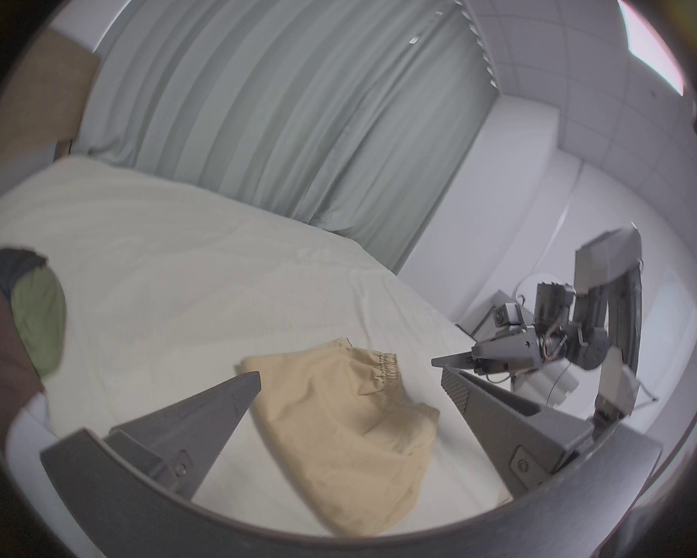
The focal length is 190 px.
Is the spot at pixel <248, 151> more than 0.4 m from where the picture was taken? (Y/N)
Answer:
Y.
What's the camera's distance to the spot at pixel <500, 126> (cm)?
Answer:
148.5 cm.
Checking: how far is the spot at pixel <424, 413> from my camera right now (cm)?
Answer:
26.2 cm.
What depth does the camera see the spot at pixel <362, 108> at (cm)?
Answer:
97.0 cm.
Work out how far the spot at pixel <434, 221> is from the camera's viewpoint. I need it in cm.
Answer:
200.5 cm.
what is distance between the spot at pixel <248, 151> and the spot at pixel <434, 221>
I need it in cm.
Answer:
188.7 cm.
